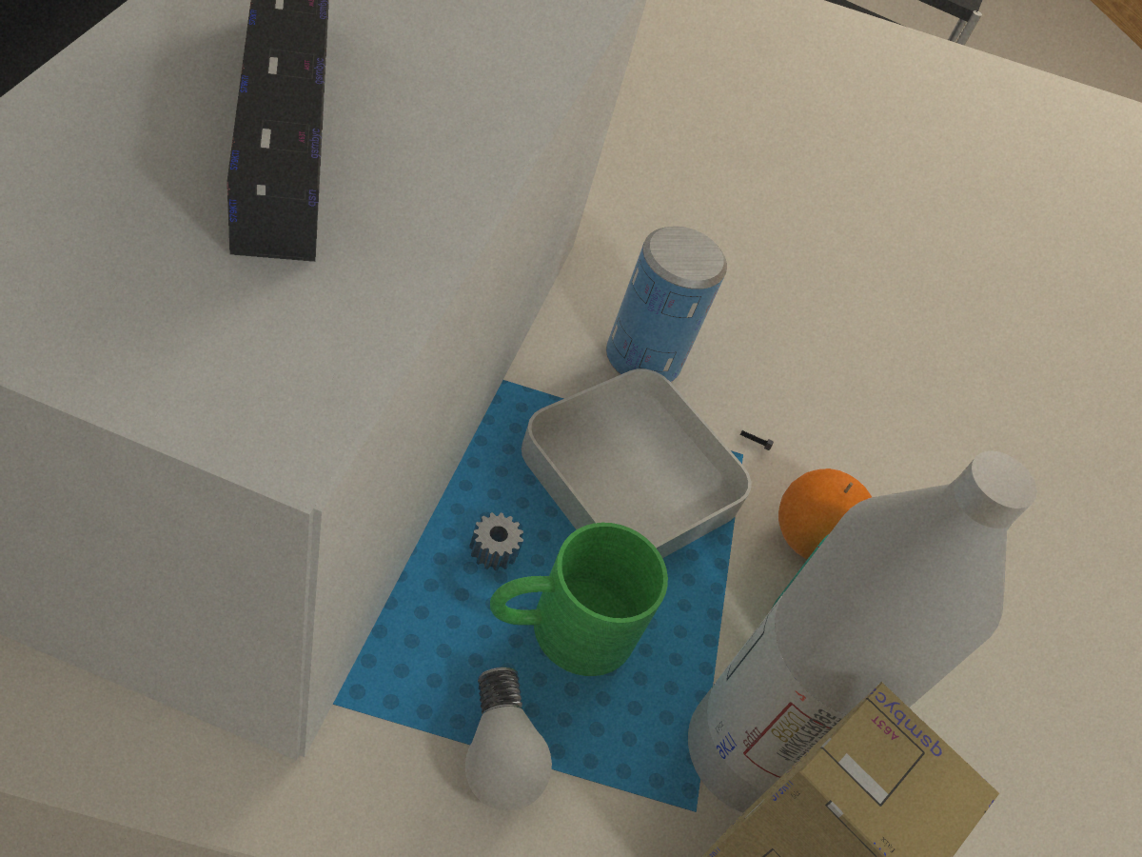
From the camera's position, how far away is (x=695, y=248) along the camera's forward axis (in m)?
0.80

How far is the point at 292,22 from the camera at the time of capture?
1.775 ft

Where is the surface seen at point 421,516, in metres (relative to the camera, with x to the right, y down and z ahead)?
(-0.099, 0.058, 0.700)

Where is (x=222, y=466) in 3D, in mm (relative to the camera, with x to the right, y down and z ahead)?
(-140, 15, 425)

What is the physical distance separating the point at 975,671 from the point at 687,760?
0.24m

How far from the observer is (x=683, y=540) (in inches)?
30.28

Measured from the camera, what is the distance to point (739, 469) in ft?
2.65

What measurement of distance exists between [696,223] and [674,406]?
9.84 inches

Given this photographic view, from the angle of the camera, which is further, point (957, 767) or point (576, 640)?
point (576, 640)

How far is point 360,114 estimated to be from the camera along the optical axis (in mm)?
579

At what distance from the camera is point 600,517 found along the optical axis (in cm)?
77.7

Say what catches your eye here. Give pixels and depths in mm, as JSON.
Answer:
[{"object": "bottle", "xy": [863, 624], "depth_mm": 497}, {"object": "tray", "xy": [636, 461], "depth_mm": 817}]

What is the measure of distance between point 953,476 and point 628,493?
29.1 cm

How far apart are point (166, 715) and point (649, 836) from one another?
11.73 inches

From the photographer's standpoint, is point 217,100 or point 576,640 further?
point 576,640

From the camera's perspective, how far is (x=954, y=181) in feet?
3.80

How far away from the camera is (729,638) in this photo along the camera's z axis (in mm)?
743

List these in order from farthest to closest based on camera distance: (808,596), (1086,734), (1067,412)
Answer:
(1067,412) > (1086,734) > (808,596)
